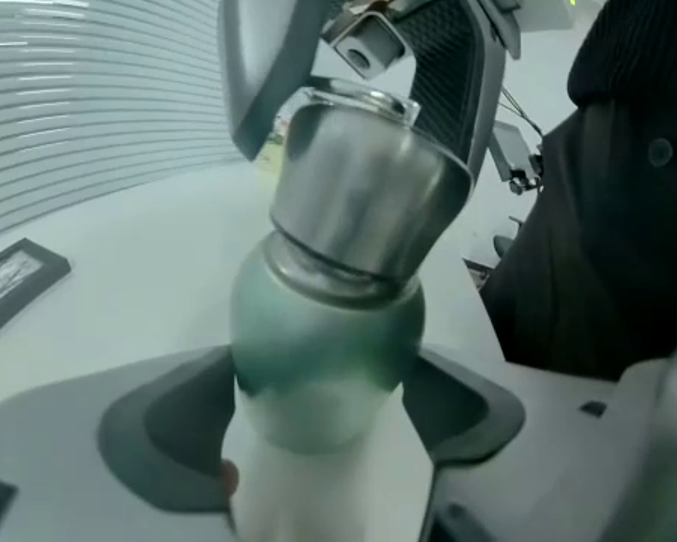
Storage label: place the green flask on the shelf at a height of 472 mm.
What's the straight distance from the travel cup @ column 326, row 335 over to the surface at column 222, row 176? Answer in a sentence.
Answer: The distance is about 562 mm.
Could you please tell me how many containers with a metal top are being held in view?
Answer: There is one container with a metal top.
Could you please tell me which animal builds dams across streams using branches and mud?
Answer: The beaver
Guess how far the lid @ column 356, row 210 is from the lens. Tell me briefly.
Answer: Depth: 44 mm.
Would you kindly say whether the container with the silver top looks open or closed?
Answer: It looks closed
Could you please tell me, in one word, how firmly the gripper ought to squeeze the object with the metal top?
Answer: Gently
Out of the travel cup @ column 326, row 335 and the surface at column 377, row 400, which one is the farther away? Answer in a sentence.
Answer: It's the surface at column 377, row 400.
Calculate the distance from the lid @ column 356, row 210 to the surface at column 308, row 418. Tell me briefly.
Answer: 73 mm
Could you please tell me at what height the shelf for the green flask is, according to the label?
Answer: The shelf for the green flask is at a height of 472 mm.
